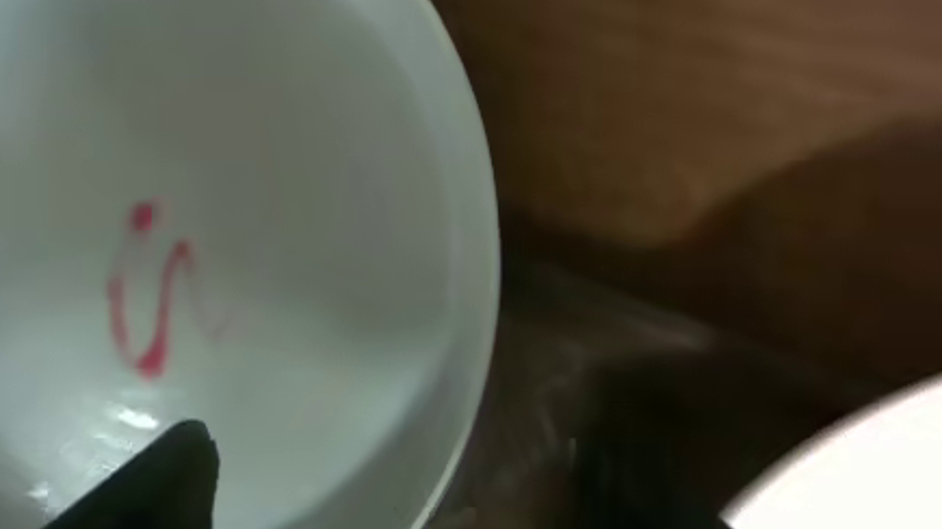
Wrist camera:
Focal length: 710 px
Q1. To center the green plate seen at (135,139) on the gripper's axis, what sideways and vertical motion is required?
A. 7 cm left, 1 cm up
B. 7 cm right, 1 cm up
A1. A

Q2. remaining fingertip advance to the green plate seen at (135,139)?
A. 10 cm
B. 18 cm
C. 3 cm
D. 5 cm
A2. A

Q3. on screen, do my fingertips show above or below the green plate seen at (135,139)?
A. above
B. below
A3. B

